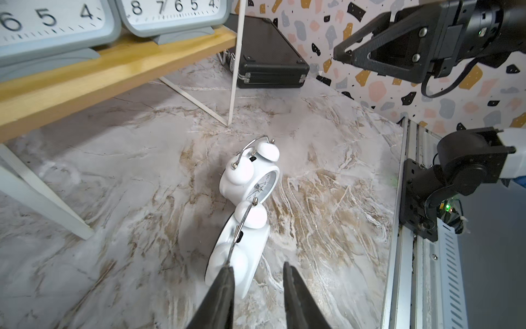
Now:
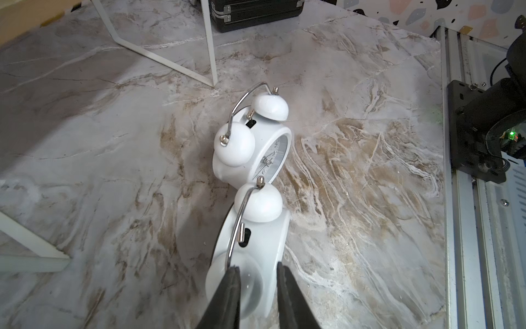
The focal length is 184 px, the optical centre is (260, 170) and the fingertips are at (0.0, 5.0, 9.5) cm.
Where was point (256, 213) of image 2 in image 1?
[249, 221]
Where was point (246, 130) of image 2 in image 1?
[249, 162]
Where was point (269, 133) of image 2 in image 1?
[264, 167]
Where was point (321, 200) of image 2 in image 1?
[295, 227]
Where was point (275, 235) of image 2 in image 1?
[260, 240]
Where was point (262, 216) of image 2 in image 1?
[253, 224]
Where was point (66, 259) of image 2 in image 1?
[91, 232]
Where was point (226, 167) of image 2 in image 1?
[230, 185]
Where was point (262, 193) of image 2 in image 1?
[256, 208]
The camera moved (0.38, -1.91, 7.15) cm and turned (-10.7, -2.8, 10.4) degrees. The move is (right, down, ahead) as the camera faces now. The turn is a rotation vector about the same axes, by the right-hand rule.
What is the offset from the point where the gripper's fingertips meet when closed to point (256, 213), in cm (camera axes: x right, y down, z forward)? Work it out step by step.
Same point in image 1: (249, 221)
Lens distortion: small, but non-square pixels can throw off triangulation
Estimated depth ≈ 12.3 cm
Right of the camera ≈ -0.2 cm
Down from the camera ≈ 2.7 cm
Offset = (right, down, depth) − fingertips = (-0.2, 2.7, 12.3) − (0.0, 5.0, 9.5) = (-0.2, -2.3, 2.8) cm
Between the fingers? no
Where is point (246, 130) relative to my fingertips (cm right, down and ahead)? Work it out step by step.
Same point in image 1: (249, 162)
Lens distortion: small
Without the rotation = (249, 162) rotated by (10.7, 2.8, -10.4) degrees = (253, 128)
Disparity in x = 253 − 246 = 7 px, too small to triangulate
Estimated depth ≈ 15.0 cm
Right of the camera ≈ -1.1 cm
Down from the camera ≈ -3.1 cm
Offset = (right, down, depth) − fingertips = (-1.1, -3.1, 15.0) − (0.0, 5.0, 9.5) = (-1.1, -8.1, 5.5) cm
Between the fingers? no
